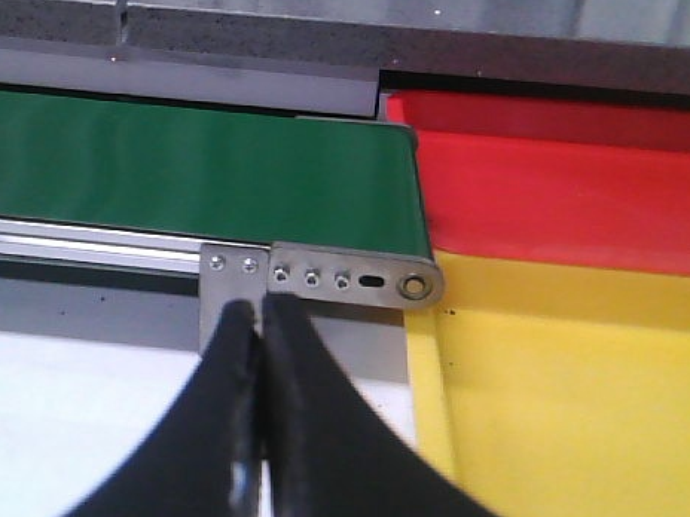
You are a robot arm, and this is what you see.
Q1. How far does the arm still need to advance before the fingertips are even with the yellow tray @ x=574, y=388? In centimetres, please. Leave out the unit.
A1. 19.9

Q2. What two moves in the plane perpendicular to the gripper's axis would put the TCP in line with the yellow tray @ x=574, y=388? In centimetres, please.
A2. 15.1 right and 16.1 down

